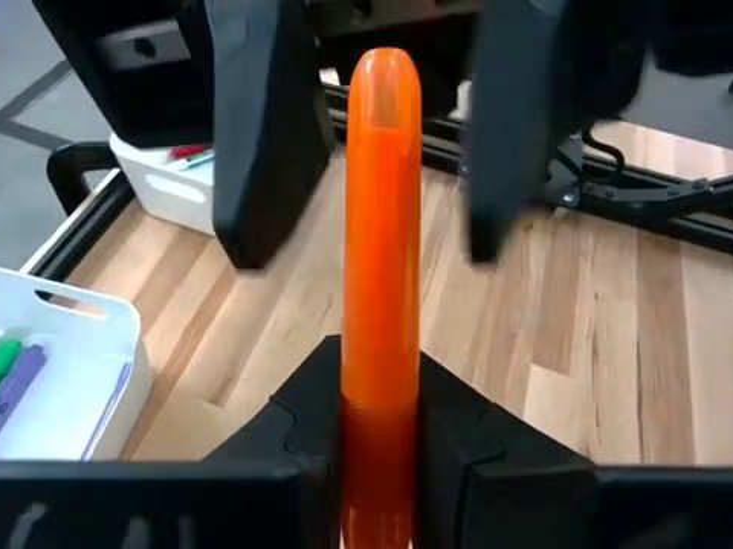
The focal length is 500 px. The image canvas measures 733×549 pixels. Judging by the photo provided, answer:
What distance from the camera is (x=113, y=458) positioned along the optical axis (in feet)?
1.10

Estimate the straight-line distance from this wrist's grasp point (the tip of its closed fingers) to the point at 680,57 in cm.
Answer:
10.5

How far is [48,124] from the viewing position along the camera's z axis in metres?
1.77

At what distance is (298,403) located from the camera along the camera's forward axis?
0.07m

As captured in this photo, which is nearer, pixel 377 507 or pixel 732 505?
pixel 732 505

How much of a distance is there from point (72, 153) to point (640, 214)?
0.57m

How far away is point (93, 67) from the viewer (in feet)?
0.43

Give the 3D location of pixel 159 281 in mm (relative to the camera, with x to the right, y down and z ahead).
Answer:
(-188, 6, 435)

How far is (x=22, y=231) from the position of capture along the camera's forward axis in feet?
4.82

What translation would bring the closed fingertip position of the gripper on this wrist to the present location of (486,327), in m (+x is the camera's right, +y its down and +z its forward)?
(0.104, 0.027, 0.339)

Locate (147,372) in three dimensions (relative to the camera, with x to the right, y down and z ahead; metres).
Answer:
(-0.164, 0.074, 0.357)

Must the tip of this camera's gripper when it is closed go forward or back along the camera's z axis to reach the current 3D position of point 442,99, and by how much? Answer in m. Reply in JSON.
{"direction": "forward", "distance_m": 0.042}

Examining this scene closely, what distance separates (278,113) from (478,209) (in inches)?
1.59

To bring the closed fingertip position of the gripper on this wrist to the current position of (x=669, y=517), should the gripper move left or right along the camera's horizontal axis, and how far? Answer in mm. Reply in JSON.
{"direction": "right", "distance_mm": 21}

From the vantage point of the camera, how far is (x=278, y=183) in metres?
0.08

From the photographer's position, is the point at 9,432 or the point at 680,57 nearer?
the point at 680,57

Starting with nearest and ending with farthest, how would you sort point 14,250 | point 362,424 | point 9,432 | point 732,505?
1. point 732,505
2. point 362,424
3. point 9,432
4. point 14,250

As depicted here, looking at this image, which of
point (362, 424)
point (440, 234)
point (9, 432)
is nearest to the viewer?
point (362, 424)

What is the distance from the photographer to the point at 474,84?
0.07m

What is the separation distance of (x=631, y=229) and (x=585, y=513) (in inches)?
22.39

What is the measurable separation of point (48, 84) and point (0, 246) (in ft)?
2.85

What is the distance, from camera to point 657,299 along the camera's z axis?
0.49 meters

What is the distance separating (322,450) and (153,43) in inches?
4.97

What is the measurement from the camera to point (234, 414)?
14.72 inches

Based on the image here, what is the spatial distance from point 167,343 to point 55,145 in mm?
1713

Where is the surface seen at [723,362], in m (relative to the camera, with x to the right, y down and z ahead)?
(0.313, 0.078, 0.457)
